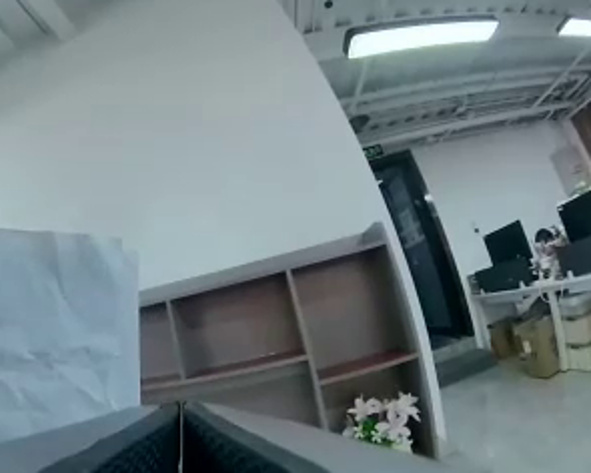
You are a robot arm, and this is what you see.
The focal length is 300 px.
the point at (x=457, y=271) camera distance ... 3840 mm
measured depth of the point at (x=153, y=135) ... 958 mm
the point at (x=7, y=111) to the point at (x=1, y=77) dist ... 339 mm
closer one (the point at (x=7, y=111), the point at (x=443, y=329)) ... the point at (x=7, y=111)
